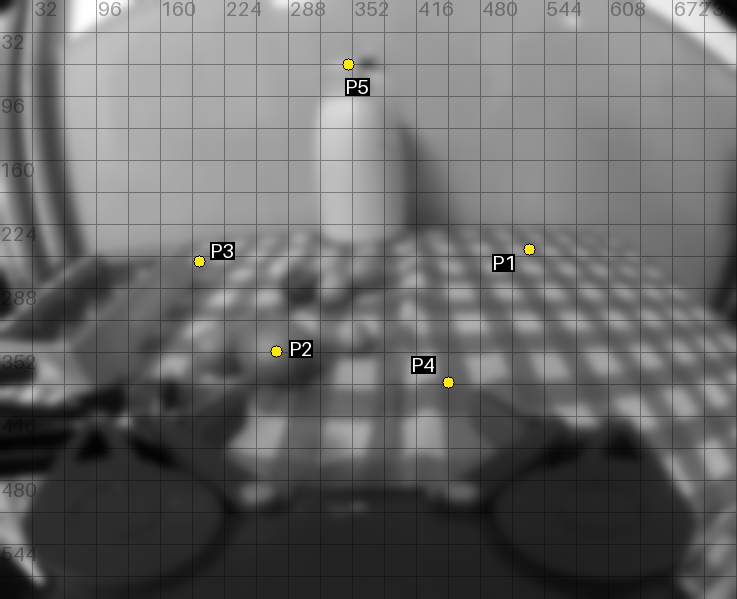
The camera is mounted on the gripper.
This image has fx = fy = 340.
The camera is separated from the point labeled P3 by 48 centimetres.
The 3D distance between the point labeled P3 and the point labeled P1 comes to 49 centimetres.
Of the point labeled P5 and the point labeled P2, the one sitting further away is the point labeled P5.
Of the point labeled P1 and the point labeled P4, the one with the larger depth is the point labeled P1.
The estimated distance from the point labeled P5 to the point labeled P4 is 39 centimetres.
